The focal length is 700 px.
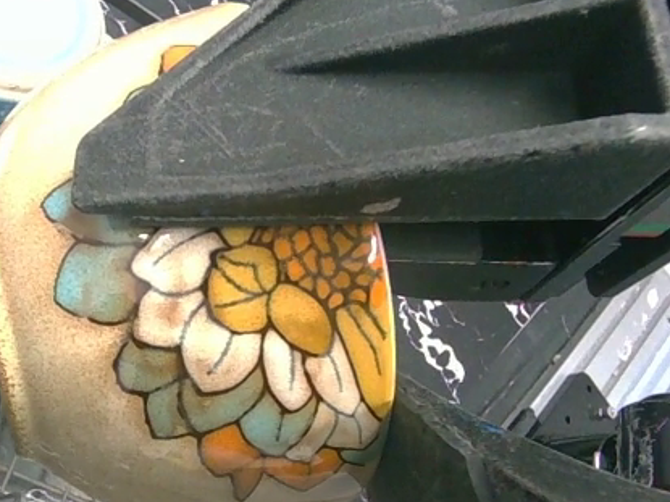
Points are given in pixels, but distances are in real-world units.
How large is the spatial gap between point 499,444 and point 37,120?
9.0 centimetres

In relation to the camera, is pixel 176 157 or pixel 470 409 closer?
pixel 176 157

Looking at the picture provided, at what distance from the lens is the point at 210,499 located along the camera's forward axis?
114 mm

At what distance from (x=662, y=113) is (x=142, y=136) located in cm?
6.7

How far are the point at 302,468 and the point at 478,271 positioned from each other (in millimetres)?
46

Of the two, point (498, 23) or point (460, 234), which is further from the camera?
point (460, 234)

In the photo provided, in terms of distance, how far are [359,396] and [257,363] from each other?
1.8 centimetres

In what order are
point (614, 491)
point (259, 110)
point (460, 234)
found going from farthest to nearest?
point (460, 234) > point (259, 110) > point (614, 491)

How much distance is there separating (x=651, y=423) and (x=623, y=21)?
400 millimetres

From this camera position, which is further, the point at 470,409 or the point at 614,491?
the point at 470,409

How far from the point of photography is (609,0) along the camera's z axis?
0.339 feet

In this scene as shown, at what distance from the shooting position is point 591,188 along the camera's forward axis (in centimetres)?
10.2

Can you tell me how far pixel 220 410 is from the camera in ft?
0.352

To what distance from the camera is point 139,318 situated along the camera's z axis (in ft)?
0.343

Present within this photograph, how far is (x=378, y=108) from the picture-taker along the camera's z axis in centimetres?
10.8

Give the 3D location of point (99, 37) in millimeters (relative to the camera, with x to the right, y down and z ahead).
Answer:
(-97, -88, 279)

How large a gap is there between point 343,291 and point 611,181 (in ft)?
0.129

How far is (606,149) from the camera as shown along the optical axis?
94 mm

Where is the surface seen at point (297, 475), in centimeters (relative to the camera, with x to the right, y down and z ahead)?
(-0.6, 3.7, 11.4)

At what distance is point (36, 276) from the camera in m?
0.106

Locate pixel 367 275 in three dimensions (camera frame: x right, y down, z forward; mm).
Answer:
(5, 4, 114)

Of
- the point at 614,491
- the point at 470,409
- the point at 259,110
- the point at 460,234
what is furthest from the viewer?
the point at 470,409

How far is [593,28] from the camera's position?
0.107 meters
